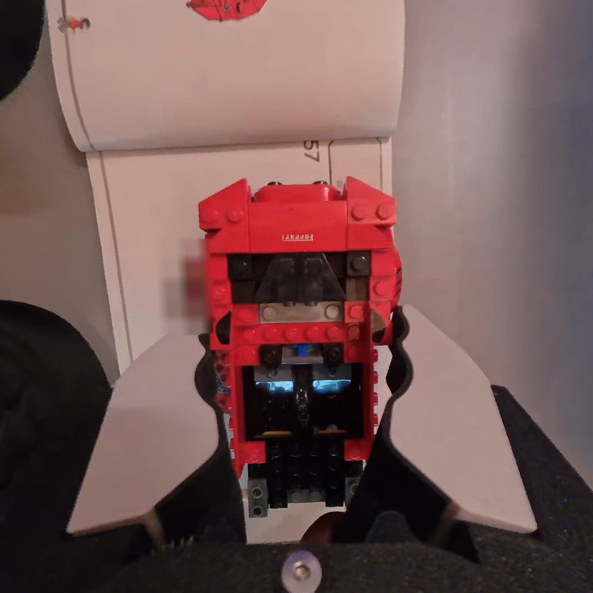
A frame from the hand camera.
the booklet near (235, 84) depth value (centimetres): 14.7
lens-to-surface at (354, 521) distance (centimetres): 8.9
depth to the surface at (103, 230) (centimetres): 15.4
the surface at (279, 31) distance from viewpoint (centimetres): 14.6
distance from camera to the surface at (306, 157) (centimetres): 15.5
